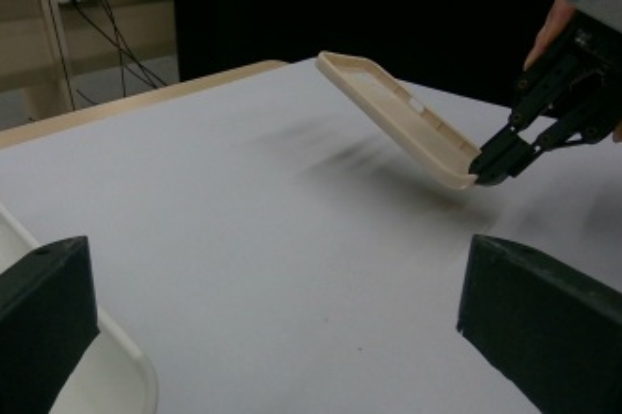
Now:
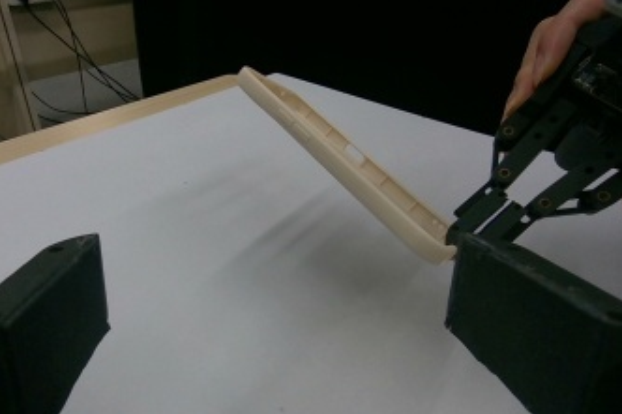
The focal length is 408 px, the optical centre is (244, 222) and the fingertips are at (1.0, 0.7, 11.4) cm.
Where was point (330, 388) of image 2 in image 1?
[371, 306]
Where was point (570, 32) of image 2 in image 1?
out of view
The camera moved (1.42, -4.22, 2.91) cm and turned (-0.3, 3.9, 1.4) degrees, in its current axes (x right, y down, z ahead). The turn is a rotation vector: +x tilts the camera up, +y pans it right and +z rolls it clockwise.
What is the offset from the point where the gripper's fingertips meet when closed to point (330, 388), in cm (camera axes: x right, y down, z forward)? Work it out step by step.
In image 1: (371, 306)
Lens distortion: small
Without the rotation = (371, 306) rotated by (0.3, -3.9, -1.4) degrees = (343, 300)
Parallax in y = 300 - 388 = -88 px
Pixels from centre = 300 - 222 = 78 px
Depth = (focal length * move down - pixels from centre * move ahead) / parallax = (408 * (-4.22) - 78 * 2.91) / (-88) = (-1721.76 - 226.98) / (-88) = -1948.74 / (-88) = 22.1 cm
Right of the camera = (x - centre x) * depth / focal length = (330 - 244) * 22.1 / 408 = 4.7 cm
Down from the camera = (y - centre y) * depth / focal length = (388 - 222) * 22.1 / 408 = 9.0 cm
Offset = (right, down, depth) - fingertips = (4.7, 9.0, 22.1) - (1.0, 0.7, 11.4) = (3.7, 8.3, 10.7) cm
Between the fingers? no
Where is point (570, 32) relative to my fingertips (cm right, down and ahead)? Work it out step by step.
In image 1: out of view, so can't triangulate
Depth ~ 19.3 cm
Right of the camera ~ 15.6 cm
Down from the camera ~ -9.1 cm
Offset = (right, down, depth) - fingertips = (15.6, -9.1, 19.3) - (1.0, 0.7, 11.4) = (14.6, -9.8, 7.9) cm
Between the fingers? no
